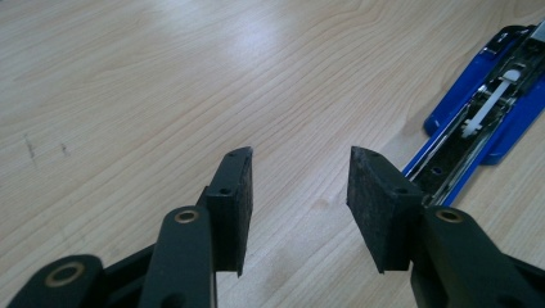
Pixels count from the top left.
Could you estimate how far the point at (80, 176) is from the camera?
1: 113 millimetres 2: 193 millimetres
=> 2: 193 millimetres
The stapler at (478, 109) is how far from the camera?
1: 170 millimetres 2: 80 millimetres
=> 1: 170 millimetres
Depth-wise, how much farther is the point at (28, 36) than the point at (296, 288)?
1: 154 millimetres 2: 54 millimetres 3: 91 millimetres 4: 32 millimetres
=> 1: 154 millimetres
Measure the straight-line distance from the point at (199, 191) to the stapler at (478, 109).
1: 934 millimetres 2: 540 millimetres 3: 313 millimetres 4: 181 millimetres
=> 4: 181 millimetres
Give me the range from the camera to the point at (111, 289).
1: 119 millimetres 2: 227 millimetres 3: 62 millimetres
=> 3: 62 millimetres
